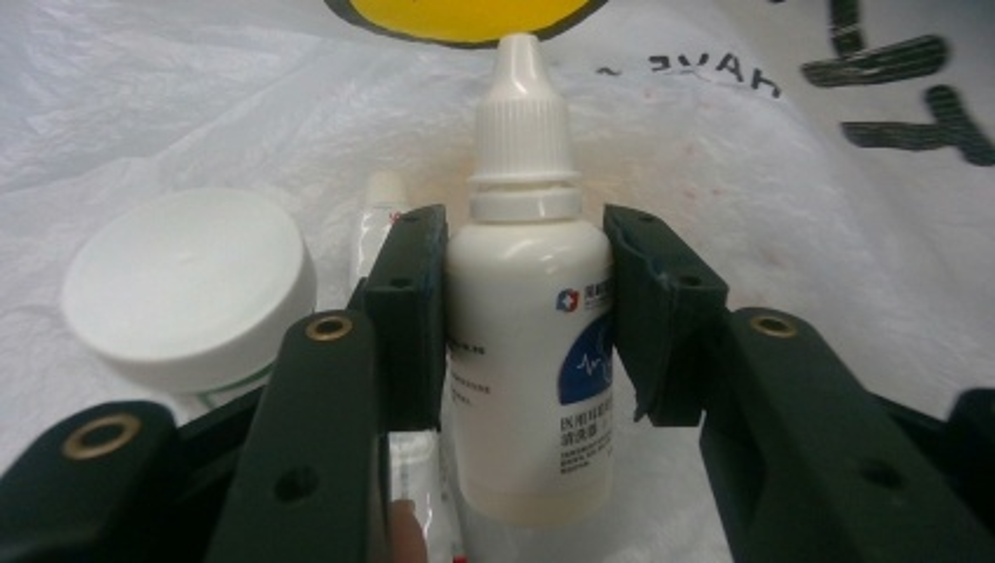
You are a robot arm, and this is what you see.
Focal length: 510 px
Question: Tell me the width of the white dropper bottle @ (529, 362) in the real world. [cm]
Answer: It measures about 3cm.

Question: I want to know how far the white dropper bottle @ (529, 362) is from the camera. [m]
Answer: 0.09m, roughly.

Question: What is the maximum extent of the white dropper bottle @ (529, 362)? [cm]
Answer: 10cm or so.

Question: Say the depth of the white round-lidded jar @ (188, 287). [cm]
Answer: Close to 9cm.

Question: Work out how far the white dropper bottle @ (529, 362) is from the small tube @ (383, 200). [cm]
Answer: Estimated: 8cm.

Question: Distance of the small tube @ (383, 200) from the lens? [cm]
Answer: It's 16cm away.

